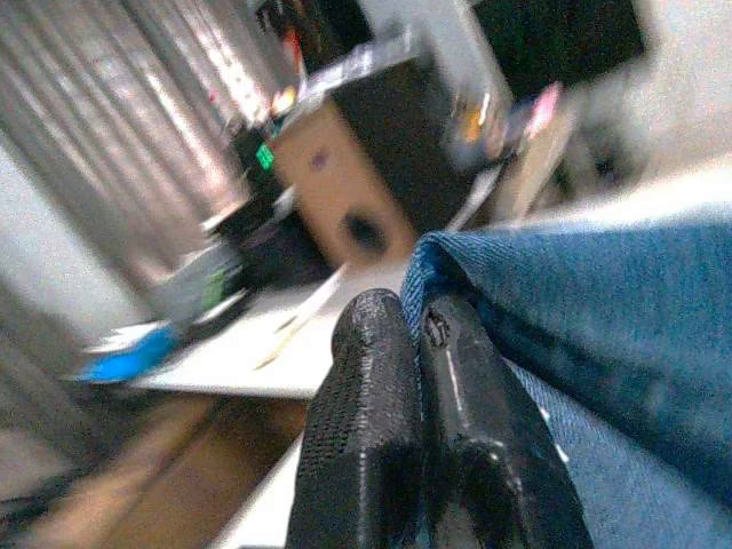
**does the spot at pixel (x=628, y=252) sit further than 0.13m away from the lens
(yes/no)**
no

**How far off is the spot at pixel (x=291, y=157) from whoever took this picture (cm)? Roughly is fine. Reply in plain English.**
The spot at pixel (x=291, y=157) has a depth from the camera of 96cm.

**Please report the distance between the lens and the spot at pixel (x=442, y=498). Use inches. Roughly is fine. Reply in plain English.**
The camera is separated from the spot at pixel (x=442, y=498) by 2in.

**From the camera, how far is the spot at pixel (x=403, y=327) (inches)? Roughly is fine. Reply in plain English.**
The depth of the spot at pixel (x=403, y=327) is 3in.

